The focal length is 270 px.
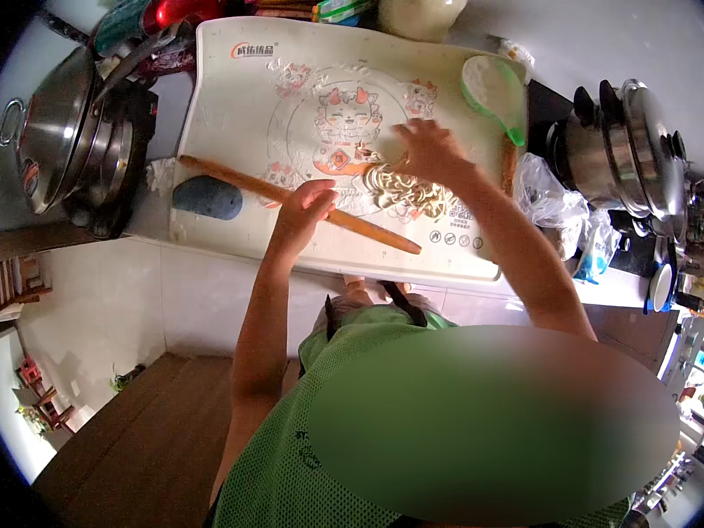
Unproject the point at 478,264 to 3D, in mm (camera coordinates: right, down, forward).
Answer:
(252, 3, 502)

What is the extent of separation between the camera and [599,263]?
0.465 metres

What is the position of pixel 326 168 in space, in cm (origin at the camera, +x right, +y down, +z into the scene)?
(-4.7, -16.9, 46.1)

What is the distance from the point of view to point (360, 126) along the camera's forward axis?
449 millimetres

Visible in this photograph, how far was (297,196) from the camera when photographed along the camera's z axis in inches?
14.18

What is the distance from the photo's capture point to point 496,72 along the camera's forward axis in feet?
1.212

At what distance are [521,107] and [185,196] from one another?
70.2cm

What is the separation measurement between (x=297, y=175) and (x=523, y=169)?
0.425 m

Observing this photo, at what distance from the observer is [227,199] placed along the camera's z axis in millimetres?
464

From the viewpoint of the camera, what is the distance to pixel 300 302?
1.276 m

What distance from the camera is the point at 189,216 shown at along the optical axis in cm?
47.3

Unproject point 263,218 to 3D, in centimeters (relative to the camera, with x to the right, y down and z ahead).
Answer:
(-16.4, -8.2, 47.7)

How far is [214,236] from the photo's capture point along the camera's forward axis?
1.591ft

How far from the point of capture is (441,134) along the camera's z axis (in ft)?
1.107

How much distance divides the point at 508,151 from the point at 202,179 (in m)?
0.608
